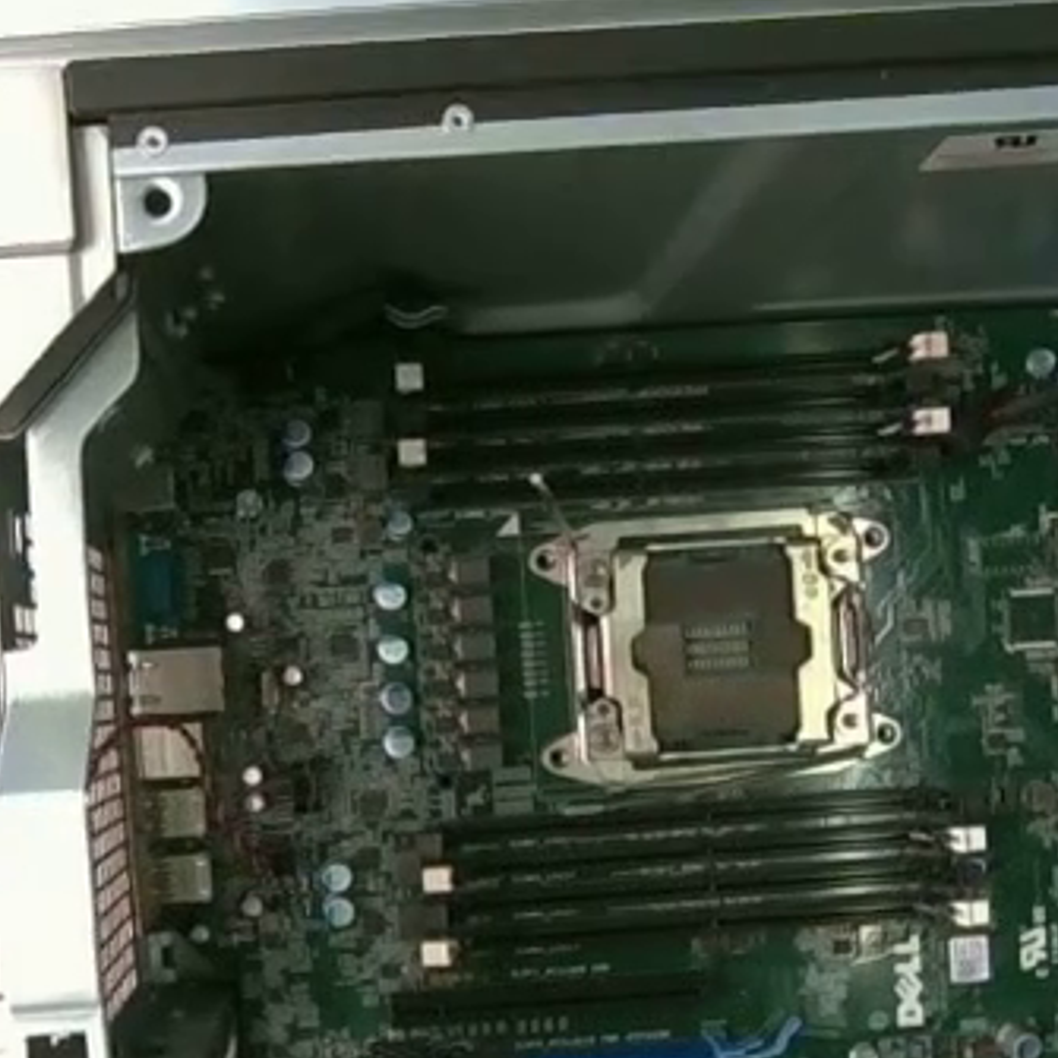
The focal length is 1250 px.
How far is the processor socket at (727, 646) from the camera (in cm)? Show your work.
True span ~ 8.4 cm
Endpoints: (572, 657), (865, 638)
Span in pixels = sqrt((865 - 572)**2 + (657 - 638)**2) = 294 px
Distance from the camera = focal length * true span / span in pixels = 1250 * 8.4 / 294 = 35.7 cm
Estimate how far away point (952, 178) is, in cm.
25.7
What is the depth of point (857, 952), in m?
0.357
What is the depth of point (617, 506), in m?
0.352
